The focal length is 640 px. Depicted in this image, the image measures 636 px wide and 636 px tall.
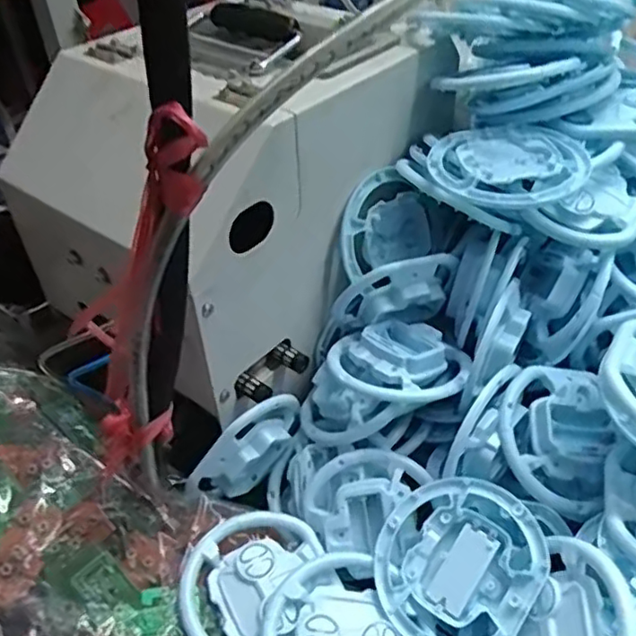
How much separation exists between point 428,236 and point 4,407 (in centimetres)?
33.9

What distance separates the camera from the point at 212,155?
0.21 meters

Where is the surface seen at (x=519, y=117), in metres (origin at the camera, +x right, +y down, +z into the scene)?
(0.149, -0.147, 0.475)

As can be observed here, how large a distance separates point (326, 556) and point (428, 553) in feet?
0.22

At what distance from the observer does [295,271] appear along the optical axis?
46.0 cm

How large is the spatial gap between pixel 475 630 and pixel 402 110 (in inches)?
14.15

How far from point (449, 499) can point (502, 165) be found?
9.06 inches

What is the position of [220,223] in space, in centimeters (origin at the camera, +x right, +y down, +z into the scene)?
(-5.6, -5.4, 37.3)

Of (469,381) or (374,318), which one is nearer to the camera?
(469,381)

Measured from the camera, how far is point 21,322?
56.6 cm

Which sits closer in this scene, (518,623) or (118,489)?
(518,623)

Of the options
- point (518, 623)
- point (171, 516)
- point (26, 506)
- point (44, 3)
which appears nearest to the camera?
point (518, 623)

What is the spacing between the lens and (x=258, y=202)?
39.9cm

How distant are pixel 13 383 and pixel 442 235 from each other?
34.6 centimetres

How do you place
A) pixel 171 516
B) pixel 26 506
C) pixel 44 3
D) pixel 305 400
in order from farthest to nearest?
pixel 44 3 > pixel 305 400 > pixel 171 516 > pixel 26 506

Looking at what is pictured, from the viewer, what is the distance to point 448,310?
49.4cm

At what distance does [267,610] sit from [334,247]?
0.26 meters

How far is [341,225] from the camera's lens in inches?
18.51

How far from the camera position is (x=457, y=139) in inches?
18.13

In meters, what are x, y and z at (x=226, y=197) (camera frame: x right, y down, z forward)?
(-0.052, -0.068, 0.368)

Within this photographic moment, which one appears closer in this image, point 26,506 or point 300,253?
point 26,506

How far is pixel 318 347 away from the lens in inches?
20.28

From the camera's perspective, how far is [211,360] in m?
0.42
